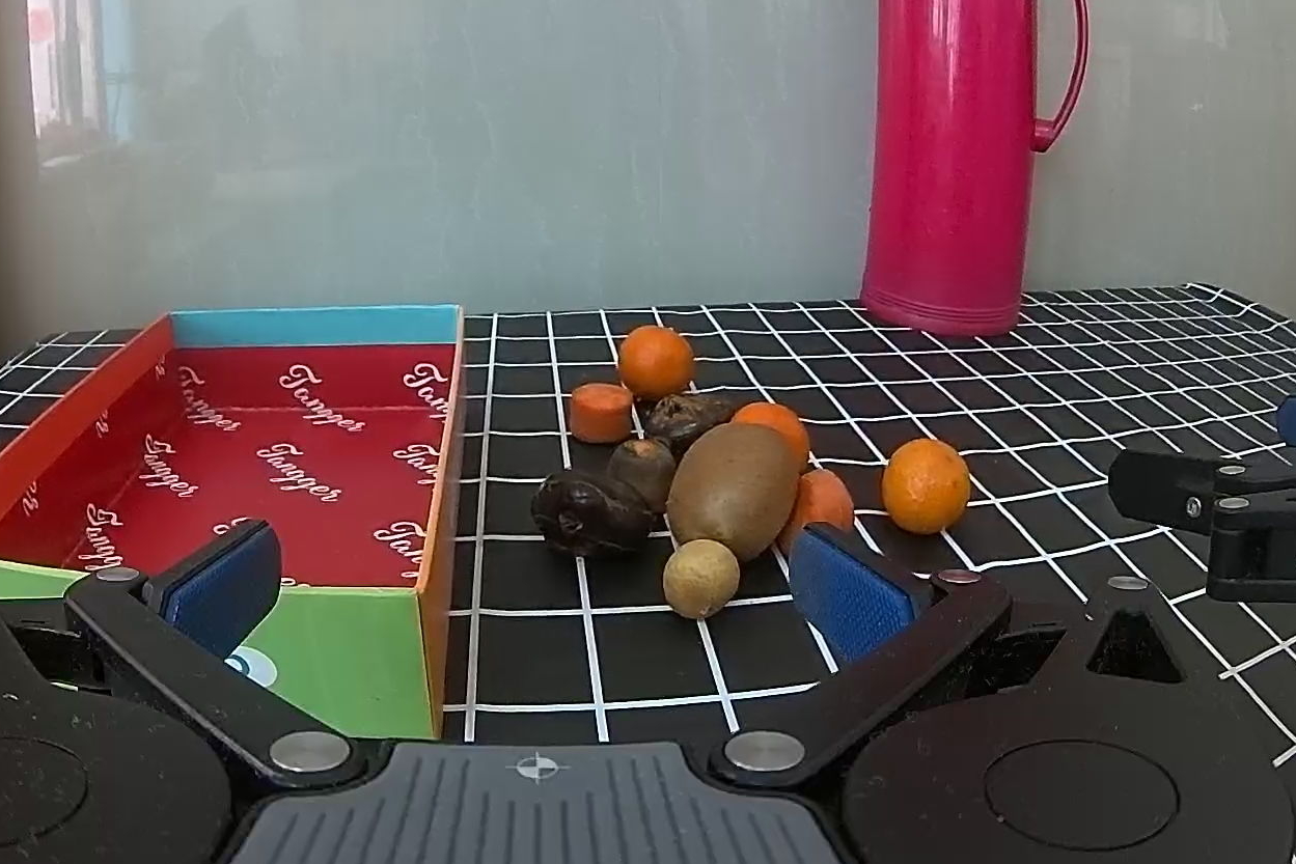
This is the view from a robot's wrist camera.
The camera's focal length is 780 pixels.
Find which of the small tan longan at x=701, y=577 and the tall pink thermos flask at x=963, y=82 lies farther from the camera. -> the tall pink thermos flask
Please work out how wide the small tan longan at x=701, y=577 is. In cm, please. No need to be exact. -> ~3 cm
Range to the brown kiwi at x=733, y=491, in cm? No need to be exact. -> ~26 cm
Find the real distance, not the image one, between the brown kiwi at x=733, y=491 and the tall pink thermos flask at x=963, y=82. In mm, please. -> ~380 mm
